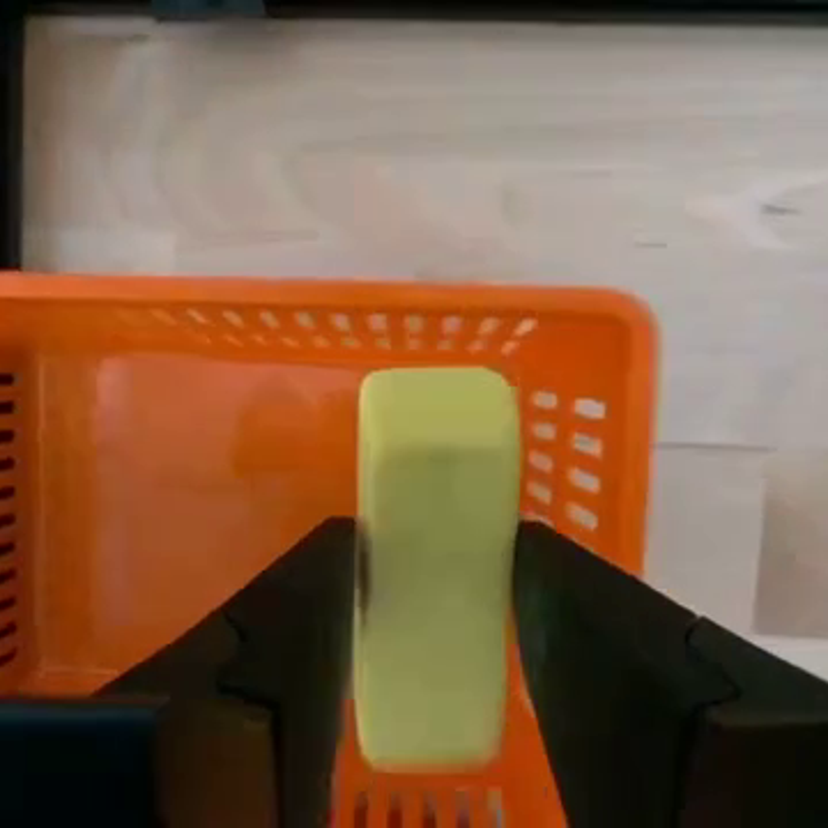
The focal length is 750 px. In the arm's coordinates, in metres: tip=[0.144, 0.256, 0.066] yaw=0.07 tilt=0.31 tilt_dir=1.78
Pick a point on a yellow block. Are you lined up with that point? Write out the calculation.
Yellow block: at (433, 564)
Spot straight below the gripper: (430, 551)
Gap right in the image ≈ 0.000 m
Gap up in the image ≈ 0.000 m
Image right, in the arm's axes = (cos(yaw), sin(yaw)) = (cos(0.07), sin(0.07)) = (0.998, 0.070)
Image up, in the arm's axes = (-sin(yaw), cos(yaw)) = (-0.070, 0.998)
Move = gap right · image right + gap up · image up = 0.000 · (0.998, 0.070) + 0.000 · (-0.070, 0.998) = (0.000, 0.000) m
Goal = tip + move = (0.144, 0.256) + (0.000, 0.000) = (0.144, 0.256) m
Distance to move = √(0.000² + 0.000²) = 0.000 m
Lined up (within 0.02 m)? 0.000 < 0.02, so yes
